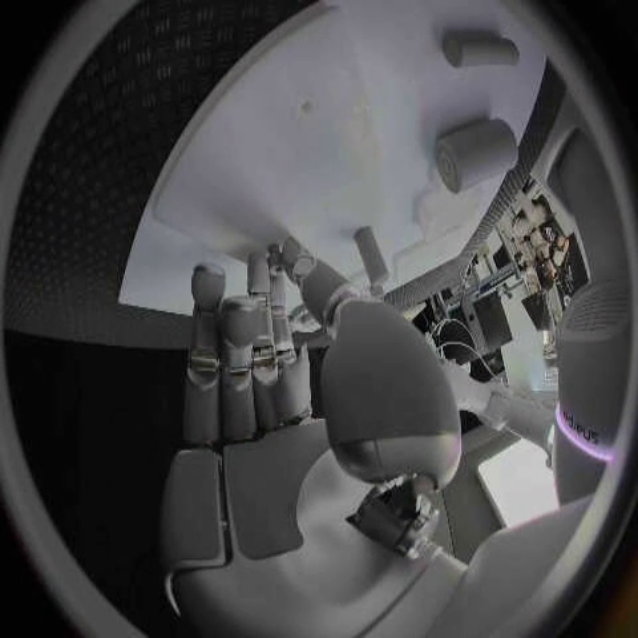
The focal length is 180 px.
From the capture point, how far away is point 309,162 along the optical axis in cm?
8.1

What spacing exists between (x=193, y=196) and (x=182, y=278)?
0.076 metres

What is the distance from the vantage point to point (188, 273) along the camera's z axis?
12.2cm

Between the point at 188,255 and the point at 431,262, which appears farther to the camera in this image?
the point at 431,262

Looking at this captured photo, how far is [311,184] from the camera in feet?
0.307

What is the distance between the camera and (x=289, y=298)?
228 mm

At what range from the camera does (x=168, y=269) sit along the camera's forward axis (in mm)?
109

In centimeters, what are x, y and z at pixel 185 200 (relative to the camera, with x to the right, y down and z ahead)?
(-6.7, -4.9, 7.0)

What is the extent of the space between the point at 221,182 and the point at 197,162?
0.050 ft

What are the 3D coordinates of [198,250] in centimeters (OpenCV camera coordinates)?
(-8.3, -3.8, 10.8)

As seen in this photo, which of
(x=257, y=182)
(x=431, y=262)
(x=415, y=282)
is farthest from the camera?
(x=415, y=282)

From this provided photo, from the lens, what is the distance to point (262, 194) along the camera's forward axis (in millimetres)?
88

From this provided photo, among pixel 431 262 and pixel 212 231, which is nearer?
pixel 212 231

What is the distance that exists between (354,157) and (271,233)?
6.7cm

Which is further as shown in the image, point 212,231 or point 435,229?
point 435,229

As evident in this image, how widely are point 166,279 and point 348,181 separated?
15.3 centimetres

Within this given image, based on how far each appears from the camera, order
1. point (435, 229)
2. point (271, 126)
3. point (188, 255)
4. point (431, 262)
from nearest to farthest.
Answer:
point (271, 126), point (188, 255), point (435, 229), point (431, 262)

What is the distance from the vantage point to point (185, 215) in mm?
77

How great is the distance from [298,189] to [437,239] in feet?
0.720

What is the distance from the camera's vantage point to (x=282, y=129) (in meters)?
0.063

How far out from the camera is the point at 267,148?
0.068 meters

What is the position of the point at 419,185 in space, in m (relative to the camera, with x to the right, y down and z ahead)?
(0.090, -0.091, 0.122)

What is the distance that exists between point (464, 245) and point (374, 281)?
0.308 meters
